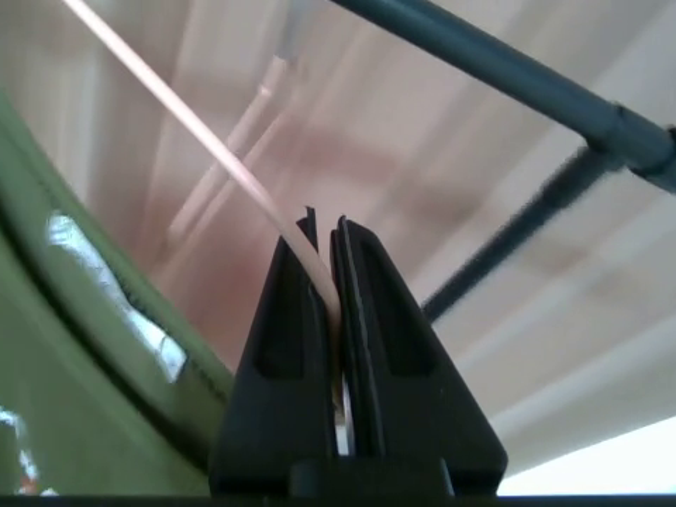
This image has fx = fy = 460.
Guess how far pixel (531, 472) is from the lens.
113 cm or so.

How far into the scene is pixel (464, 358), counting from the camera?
Maybe 94 cm.

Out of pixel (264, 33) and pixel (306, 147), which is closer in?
Pixel (264, 33) is nearer.

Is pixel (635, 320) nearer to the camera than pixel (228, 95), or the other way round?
Pixel (228, 95) is the nearer one.

